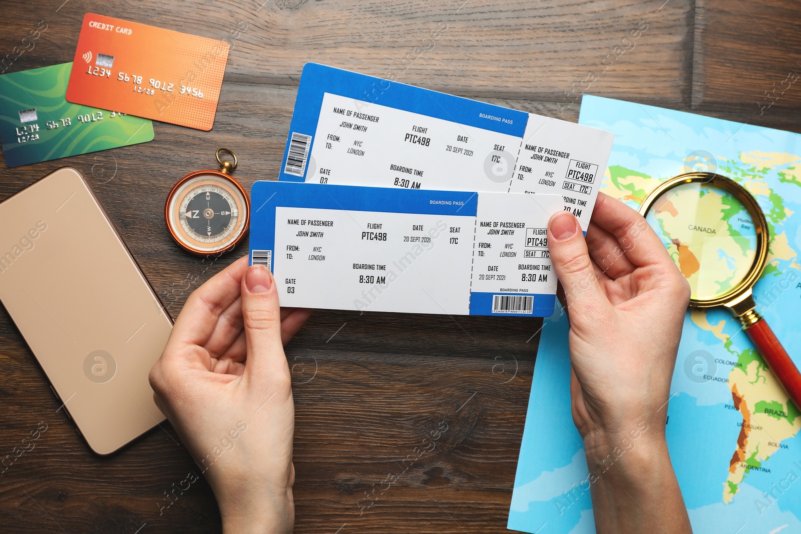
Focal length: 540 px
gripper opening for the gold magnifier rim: 7.4 cm
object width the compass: 4.8 cm
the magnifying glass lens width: 6.8 cm
